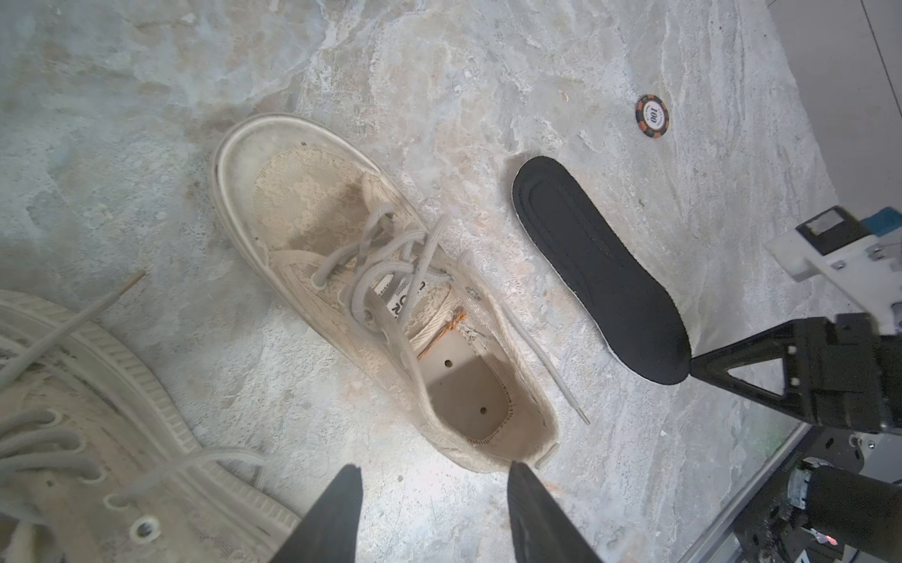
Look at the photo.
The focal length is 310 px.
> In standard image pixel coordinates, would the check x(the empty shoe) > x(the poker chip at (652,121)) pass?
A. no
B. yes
A
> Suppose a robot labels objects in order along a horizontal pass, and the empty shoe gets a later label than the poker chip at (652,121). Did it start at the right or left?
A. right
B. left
A
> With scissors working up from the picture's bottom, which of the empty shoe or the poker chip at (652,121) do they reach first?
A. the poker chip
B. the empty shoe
B
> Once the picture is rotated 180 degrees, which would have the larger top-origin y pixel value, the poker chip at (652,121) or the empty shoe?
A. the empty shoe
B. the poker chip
B
